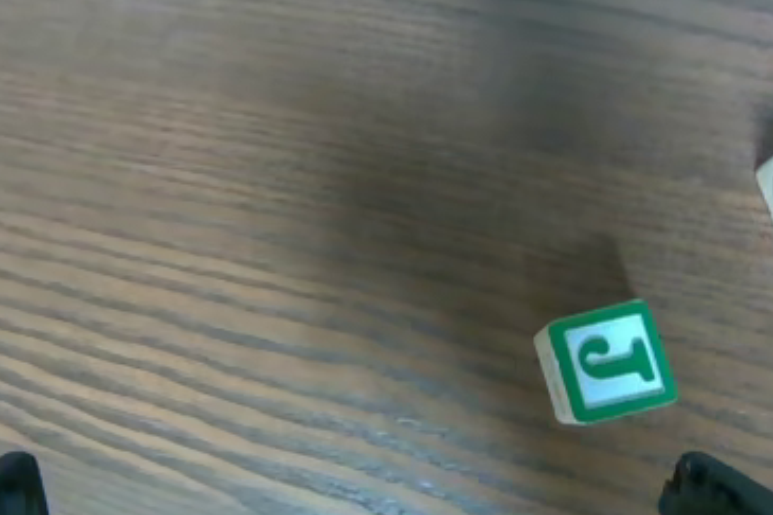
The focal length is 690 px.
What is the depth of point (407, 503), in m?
0.22
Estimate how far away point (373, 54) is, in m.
0.26
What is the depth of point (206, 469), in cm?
23.3
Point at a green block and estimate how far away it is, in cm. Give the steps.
Position in the image: (600, 346)
Opposite edges: (592, 313), (618, 415)
Size in pixels = √((618 - 592)² + (415 - 313)²) = 105 px
Real size ≈ 2.9 cm
Depth = focal length · real size / size in pixels = 690 · 2.9 / 105 = 19.1 cm
